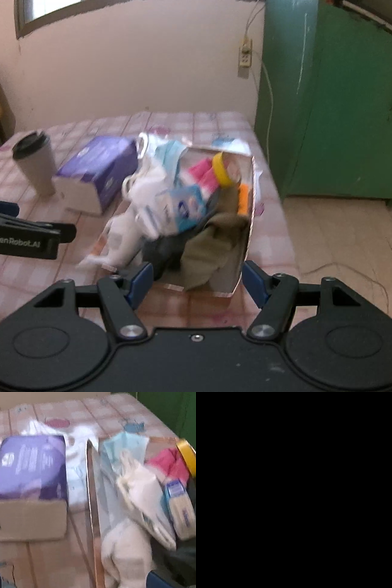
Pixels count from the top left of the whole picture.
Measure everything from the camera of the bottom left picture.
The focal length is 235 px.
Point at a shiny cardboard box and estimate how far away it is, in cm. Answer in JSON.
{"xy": [92, 507], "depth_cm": 32.0}
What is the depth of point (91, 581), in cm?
26.6
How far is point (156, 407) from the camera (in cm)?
82.1
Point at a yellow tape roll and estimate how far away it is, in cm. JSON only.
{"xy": [189, 457], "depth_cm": 29.1}
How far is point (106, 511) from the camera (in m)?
0.321
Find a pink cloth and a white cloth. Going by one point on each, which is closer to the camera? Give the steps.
Pink cloth: pixel (169, 461), depth ≈ 30.5 cm
White cloth: pixel (125, 553), depth ≈ 23.6 cm
Compare the depths: 23.6 < 30.5
Answer: white cloth
